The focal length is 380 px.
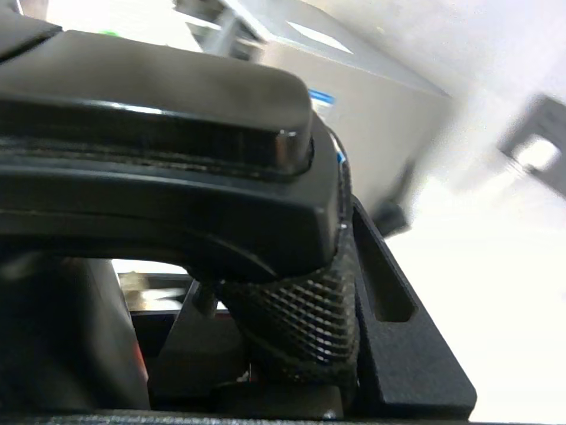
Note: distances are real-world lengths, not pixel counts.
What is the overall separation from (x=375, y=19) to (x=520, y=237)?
512 millimetres

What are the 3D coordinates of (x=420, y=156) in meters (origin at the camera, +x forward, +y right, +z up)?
(0.680, 0.241, 0.097)

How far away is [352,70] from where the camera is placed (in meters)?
0.51

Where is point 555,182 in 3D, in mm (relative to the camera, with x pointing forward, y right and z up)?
(514, 357, 39)

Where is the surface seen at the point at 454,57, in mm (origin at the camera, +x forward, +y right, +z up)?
(640, 282, 256)

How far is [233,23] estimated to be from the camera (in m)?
0.47

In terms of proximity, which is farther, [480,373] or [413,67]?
[413,67]

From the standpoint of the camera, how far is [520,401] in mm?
535

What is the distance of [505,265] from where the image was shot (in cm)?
57.0

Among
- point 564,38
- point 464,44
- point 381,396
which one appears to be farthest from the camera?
point 464,44

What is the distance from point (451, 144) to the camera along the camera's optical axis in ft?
2.10

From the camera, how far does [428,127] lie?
25.27 inches

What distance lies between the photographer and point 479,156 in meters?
0.60

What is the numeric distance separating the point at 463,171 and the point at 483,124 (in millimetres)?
76

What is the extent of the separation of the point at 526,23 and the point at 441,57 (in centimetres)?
13.2

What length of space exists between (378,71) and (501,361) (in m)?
0.46

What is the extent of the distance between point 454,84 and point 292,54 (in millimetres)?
326

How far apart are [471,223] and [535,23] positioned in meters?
0.29

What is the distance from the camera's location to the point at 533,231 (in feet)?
1.76

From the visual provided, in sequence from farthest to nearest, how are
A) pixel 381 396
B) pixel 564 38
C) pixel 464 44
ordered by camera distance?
pixel 464 44 > pixel 564 38 > pixel 381 396

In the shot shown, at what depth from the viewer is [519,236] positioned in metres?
0.55

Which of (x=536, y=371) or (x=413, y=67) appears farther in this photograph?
(x=413, y=67)
